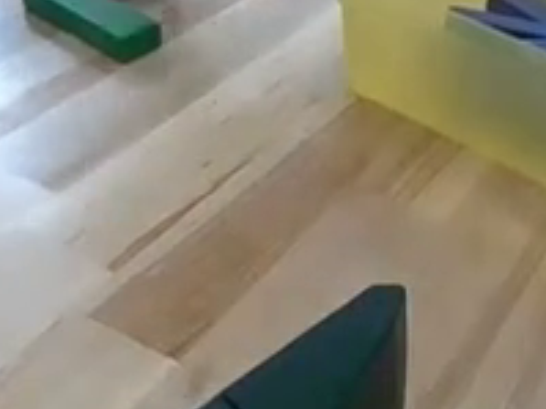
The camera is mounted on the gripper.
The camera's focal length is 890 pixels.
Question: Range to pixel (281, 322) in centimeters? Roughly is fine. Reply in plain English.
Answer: 32 centimeters, roughly.

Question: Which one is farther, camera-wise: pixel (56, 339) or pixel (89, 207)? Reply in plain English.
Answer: Pixel (89, 207) is further.

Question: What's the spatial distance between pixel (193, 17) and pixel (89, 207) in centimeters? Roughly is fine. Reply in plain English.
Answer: That's roughly 16 centimeters.

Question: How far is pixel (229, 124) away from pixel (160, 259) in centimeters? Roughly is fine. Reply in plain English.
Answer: Roughly 9 centimeters.

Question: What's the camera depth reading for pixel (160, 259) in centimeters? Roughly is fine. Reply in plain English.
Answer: I'd say 35 centimeters.

